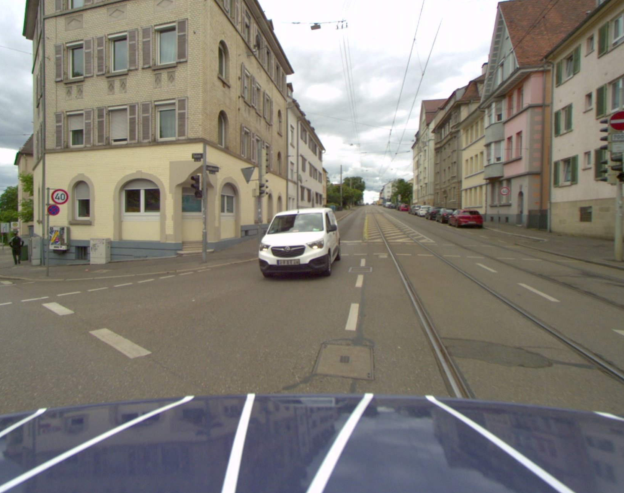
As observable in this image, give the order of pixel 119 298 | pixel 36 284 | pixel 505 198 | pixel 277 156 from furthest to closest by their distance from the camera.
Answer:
1. pixel 505 198
2. pixel 277 156
3. pixel 36 284
4. pixel 119 298

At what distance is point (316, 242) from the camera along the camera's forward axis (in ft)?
31.4

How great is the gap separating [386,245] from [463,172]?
3213 centimetres

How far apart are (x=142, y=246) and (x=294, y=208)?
61.1 ft

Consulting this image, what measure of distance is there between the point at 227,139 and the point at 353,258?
25.5ft

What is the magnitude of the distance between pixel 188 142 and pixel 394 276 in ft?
28.9

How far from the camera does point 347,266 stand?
476 inches

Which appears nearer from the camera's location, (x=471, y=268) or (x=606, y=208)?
(x=471, y=268)

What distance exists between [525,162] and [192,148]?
956 inches

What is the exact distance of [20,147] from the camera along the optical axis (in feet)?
102

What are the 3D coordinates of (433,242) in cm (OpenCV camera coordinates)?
(602, -26, 1957)

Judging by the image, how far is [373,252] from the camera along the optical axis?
51.6 ft

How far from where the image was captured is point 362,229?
29.7m

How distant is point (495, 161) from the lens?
1244 inches

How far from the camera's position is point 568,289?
9070 mm

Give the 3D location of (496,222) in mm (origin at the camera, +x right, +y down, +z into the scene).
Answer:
(15212, -2205, 33069)

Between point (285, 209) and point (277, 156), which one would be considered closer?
point (277, 156)

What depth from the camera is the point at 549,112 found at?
25881mm

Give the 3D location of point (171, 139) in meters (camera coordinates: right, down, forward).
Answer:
(-5.91, -4.43, 13.43)

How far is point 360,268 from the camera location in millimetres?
11704

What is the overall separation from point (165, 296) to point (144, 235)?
22.8 feet

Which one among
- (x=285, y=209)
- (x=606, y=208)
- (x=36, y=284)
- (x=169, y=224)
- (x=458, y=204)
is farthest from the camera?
(x=458, y=204)
